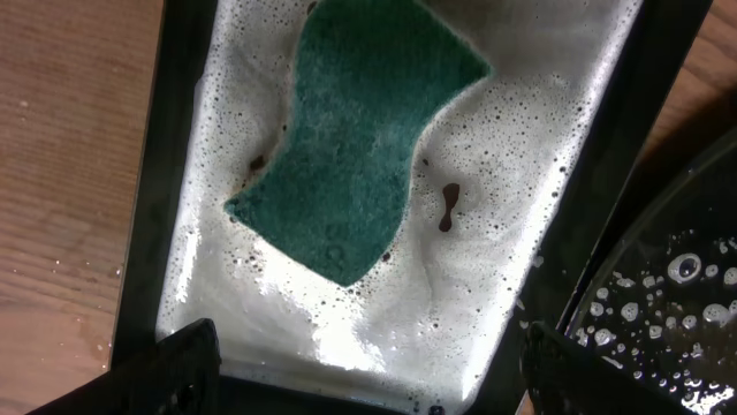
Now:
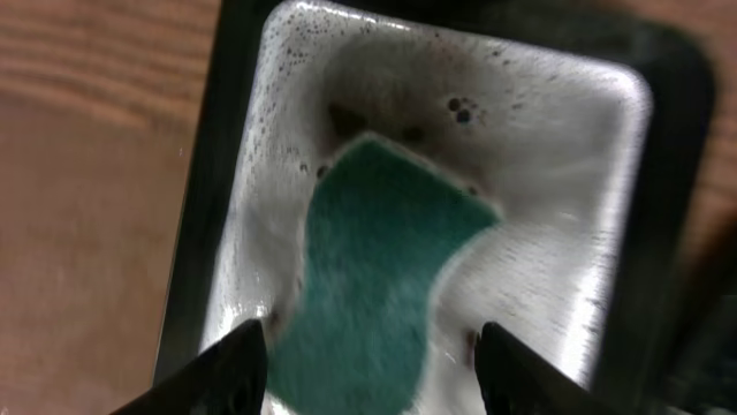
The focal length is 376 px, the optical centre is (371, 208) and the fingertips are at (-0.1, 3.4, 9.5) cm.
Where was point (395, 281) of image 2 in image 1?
[382, 125]
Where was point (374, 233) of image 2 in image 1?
[366, 71]
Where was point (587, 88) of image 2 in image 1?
out of view
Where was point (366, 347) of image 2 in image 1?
[348, 184]
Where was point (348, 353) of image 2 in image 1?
[330, 189]
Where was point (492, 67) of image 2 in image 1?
out of view
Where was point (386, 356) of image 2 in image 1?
[366, 195]
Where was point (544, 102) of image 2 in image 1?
out of view
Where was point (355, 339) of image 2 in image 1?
[338, 176]
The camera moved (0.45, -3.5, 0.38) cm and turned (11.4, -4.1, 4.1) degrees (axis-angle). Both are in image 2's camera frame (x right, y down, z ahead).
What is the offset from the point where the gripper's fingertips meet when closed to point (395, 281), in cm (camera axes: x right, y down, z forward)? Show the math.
Same point in image 1: (382, 125)
Lens distortion: small
With the camera's turn undone = (382, 125) rotated by (-11.4, 4.1, -4.1) degrees = (405, 199)
Shift in y = 199 - 281 = -82 px
Pixels from centre = 199 - 208 = -9 px
Depth = (focal length · move down - pixels from centre · move ahead) / shift = (376 · (-3.5) - (-9) · 0.38) / (-82) = (-1316 - (-3.42)) / (-82) = -1312.58 / (-82) = 16.0 cm
Right of the camera = (x - centre x) · depth / focal length = (395 - 371) · 16.0 / 376 = 1.0 cm
Down from the camera = (y - centre y) · depth / focal length = (281 - 208) · 16.0 / 376 = 3.1 cm
Offset = (right, down, depth) - fingertips = (1.0, 3.1, 16.0) - (-0.1, 3.4, 9.5) = (1.1, -0.3, 6.5) cm
Between the fingers? no
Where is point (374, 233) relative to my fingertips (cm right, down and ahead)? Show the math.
Same point in image 1: (366, 71)
Lens distortion: small
With the camera's turn undone = (366, 71) rotated by (-11.4, 4.1, -4.1) degrees = (386, 151)
Shift in y = 151 - 233 = -82 px
Pixels from centre = 151 - 208 = -57 px
Depth = (focal length · move down - pixels from centre · move ahead) / shift = (376 · (-3.5) - (-57) · 0.38) / (-82) = (-1316 - (-21.66)) / (-82) = -1294.34 / (-82) = 15.8 cm
Right of the camera = (x - centre x) · depth / focal length = (374 - 371) · 15.8 / 376 = 0.1 cm
Down from the camera = (y - centre y) · depth / focal length = (233 - 208) · 15.8 / 376 = 1.1 cm
Offset = (right, down, depth) - fingertips = (0.1, 1.1, 15.8) - (-0.1, 3.4, 9.5) = (0.2, -2.3, 6.3) cm
Between the fingers? no
